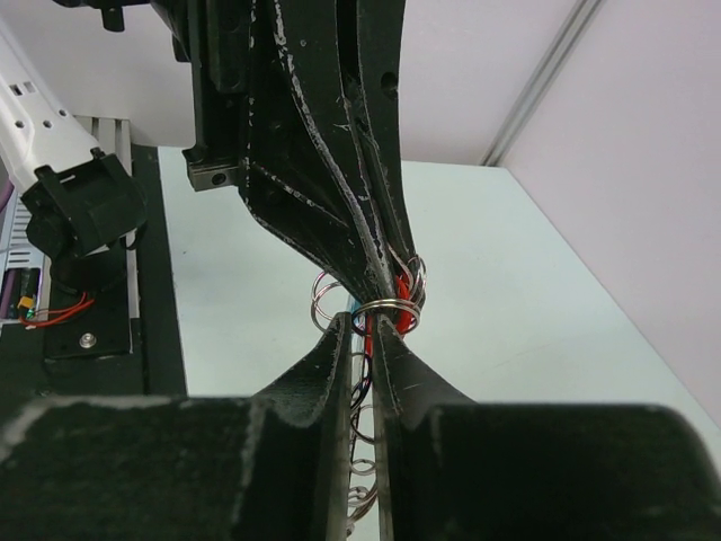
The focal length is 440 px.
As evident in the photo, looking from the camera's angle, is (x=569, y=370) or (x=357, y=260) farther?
(x=569, y=370)

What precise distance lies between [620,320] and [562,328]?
14.0 centimetres

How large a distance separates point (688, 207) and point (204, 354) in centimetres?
70.6

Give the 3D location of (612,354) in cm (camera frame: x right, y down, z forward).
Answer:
(37.6, 12.4, 66.6)

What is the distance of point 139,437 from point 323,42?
0.132 m

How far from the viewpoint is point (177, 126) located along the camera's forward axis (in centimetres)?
69.0

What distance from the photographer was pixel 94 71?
59.4cm

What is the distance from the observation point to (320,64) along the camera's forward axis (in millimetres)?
136

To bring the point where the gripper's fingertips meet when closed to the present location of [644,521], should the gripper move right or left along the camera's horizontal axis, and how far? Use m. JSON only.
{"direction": "right", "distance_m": 0.020}

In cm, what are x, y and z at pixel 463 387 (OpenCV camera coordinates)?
(11.9, 13.8, 53.4)

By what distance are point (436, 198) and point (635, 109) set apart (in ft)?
1.146

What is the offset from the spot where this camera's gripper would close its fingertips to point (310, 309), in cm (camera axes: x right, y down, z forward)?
(-6.5, 2.7, 38.5)

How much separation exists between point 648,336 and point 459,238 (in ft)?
1.156

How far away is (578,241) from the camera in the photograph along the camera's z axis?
0.823m

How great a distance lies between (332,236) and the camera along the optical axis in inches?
6.54

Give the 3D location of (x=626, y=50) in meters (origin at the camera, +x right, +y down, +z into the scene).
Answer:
(0.429, -0.365, 0.714)

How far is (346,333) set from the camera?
4.77 inches

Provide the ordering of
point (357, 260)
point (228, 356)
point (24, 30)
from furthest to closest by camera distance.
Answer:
point (24, 30) → point (228, 356) → point (357, 260)

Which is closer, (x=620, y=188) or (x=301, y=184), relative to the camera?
(x=301, y=184)

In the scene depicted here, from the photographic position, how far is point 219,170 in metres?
0.177

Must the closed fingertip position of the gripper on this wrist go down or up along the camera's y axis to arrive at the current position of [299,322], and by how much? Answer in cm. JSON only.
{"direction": "down", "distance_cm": 4.2}

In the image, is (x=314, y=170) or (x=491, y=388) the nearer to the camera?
(x=314, y=170)

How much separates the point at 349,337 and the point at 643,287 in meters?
0.762

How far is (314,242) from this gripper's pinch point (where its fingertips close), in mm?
43

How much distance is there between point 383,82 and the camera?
0.496 ft

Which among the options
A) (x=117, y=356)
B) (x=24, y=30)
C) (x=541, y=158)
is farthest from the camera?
(x=541, y=158)

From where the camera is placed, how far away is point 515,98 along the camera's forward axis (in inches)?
34.65
